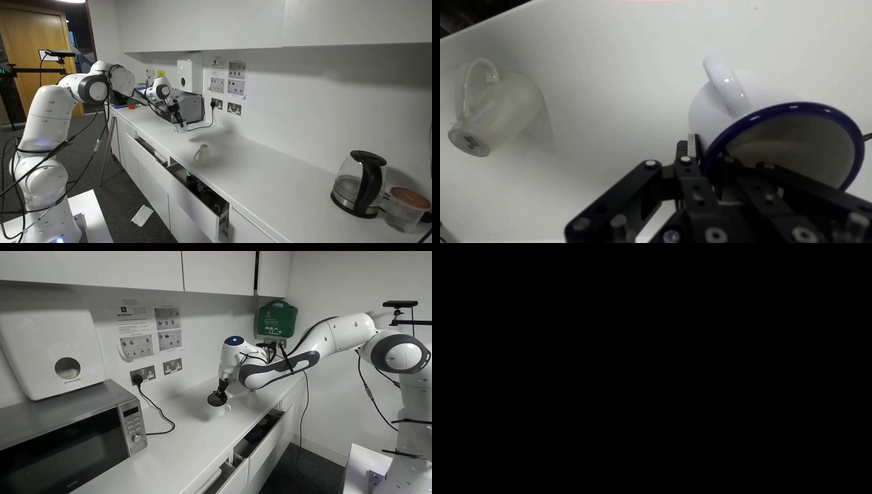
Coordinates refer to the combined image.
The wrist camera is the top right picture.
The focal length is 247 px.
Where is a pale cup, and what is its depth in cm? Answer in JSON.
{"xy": [504, 107], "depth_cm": 30.2}
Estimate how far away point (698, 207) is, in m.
0.088
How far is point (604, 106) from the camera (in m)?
0.350
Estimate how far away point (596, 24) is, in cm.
27.3
